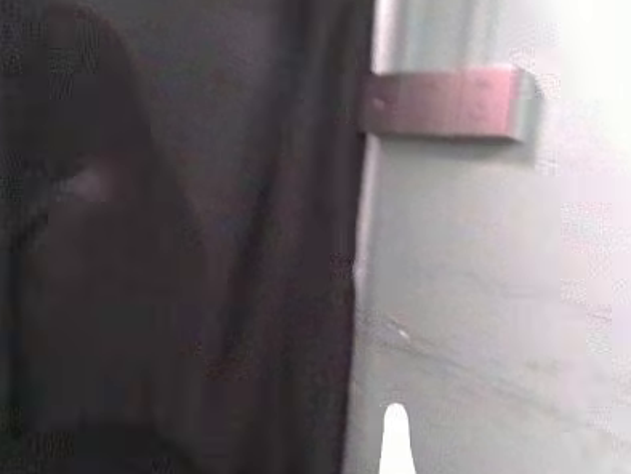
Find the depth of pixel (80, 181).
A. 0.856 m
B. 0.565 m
A
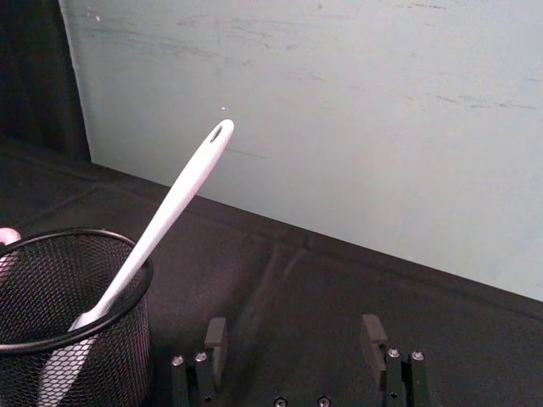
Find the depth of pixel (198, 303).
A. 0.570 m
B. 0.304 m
B
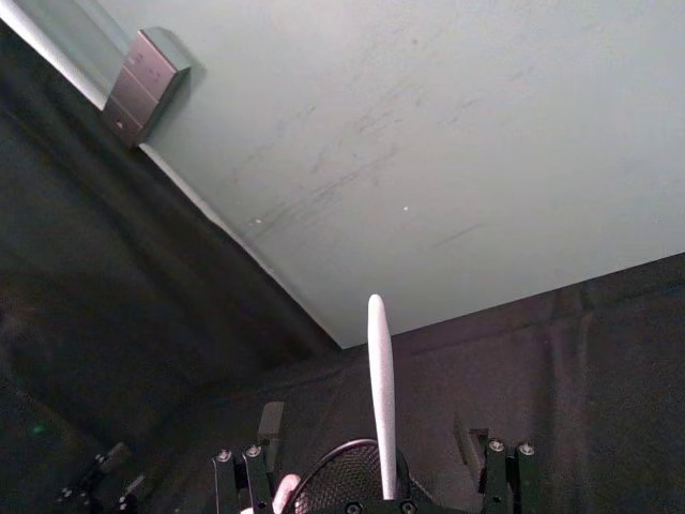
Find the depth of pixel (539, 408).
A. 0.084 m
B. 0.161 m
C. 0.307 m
C
